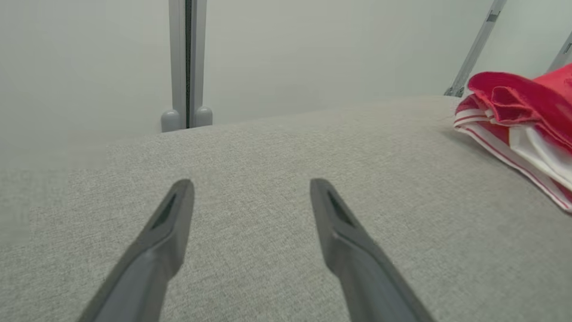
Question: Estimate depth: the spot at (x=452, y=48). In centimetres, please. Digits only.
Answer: 102.1

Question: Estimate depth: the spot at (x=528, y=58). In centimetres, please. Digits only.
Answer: 111.2

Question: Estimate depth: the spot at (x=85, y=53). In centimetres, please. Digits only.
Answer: 45.2

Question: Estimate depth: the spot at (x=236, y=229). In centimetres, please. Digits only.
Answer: 18.6

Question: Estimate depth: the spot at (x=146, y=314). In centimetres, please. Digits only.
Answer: 6.0

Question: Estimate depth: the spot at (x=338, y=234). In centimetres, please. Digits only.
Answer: 7.7

